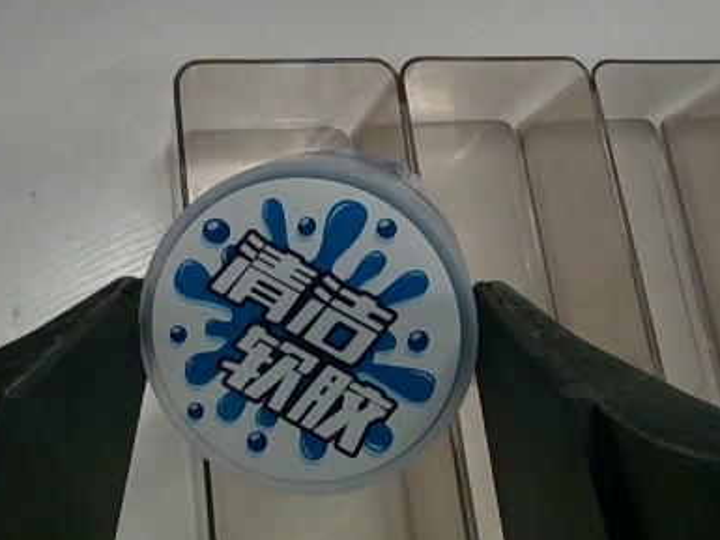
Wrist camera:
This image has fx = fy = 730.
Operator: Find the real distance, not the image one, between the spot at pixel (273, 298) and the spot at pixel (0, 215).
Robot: 0.178 metres.
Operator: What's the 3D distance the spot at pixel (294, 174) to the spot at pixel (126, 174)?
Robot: 0.173 metres.
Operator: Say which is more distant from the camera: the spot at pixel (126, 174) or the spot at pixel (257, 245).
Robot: The spot at pixel (126, 174).
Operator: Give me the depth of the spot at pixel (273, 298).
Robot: 0.135 metres.
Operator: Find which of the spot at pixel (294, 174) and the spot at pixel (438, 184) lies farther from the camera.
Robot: The spot at pixel (438, 184).
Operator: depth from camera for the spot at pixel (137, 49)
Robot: 0.293 metres.
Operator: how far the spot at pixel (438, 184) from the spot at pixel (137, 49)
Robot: 0.139 metres.
